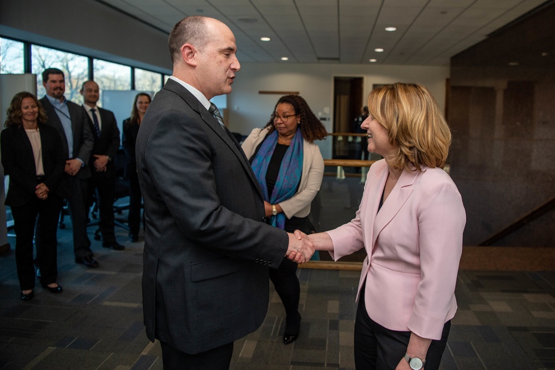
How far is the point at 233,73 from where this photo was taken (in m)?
1.68

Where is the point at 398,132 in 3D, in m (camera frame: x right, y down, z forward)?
(0.42, -0.18, 1.53)

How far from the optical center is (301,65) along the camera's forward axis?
1598cm

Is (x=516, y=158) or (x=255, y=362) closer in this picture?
(x=255, y=362)

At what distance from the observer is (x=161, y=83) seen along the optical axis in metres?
12.2

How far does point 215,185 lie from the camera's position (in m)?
1.49

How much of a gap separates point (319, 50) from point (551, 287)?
9852 millimetres

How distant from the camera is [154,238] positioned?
1.57 metres

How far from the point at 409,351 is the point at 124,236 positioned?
17.0ft

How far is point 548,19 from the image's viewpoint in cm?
732

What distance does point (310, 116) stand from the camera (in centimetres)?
318

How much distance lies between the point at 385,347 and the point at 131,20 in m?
9.06

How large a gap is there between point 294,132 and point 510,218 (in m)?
6.47

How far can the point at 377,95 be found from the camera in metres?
1.58

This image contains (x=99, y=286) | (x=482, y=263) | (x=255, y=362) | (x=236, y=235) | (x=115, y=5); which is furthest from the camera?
(x=115, y=5)

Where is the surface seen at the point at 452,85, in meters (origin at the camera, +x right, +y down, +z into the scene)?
(4.89, -2.79, 12.36)

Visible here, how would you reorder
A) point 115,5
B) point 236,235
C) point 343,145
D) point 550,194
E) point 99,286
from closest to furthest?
point 236,235 < point 99,286 < point 550,194 < point 115,5 < point 343,145

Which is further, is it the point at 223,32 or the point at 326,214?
the point at 326,214

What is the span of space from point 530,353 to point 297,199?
190cm

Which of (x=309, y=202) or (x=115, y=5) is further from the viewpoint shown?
(x=115, y=5)

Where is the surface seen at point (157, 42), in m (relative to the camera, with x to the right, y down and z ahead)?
(-2.84, -3.37, 10.51)

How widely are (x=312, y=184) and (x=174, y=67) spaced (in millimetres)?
1723

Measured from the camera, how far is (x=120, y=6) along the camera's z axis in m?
8.10
